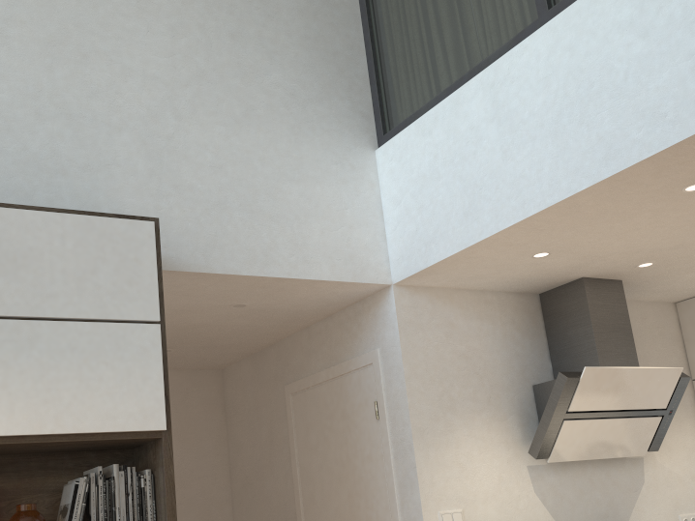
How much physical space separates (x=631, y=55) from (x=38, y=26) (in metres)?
2.32

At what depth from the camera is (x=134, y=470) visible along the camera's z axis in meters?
2.95

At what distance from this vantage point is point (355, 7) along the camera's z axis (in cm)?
457

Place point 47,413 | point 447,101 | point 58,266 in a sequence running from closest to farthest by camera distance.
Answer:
point 47,413, point 58,266, point 447,101

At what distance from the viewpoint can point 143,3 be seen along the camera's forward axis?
12.7 feet

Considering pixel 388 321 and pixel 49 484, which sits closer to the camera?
pixel 49 484

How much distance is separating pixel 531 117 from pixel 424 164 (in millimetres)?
681

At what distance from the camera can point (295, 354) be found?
487 cm

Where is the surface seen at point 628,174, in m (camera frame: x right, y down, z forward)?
(0.98, -0.30, 3.08)

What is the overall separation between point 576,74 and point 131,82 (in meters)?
1.83

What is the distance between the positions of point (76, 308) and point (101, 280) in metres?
0.14

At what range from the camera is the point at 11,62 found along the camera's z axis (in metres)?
3.43

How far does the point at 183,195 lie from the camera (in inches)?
144

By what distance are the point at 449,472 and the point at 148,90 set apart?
2.19m

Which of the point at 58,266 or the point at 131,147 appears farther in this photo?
the point at 131,147

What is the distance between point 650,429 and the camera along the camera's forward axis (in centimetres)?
452

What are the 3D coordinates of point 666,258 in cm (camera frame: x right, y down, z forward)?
(154, -1, 423)

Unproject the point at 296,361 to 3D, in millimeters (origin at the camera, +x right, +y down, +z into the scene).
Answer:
(-290, 579, 4855)

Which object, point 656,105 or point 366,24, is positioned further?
point 366,24

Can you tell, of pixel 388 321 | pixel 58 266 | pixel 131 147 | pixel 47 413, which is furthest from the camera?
pixel 388 321

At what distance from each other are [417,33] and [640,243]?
1.43 meters

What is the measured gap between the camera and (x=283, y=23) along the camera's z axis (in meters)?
4.27

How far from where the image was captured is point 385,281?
4108 millimetres
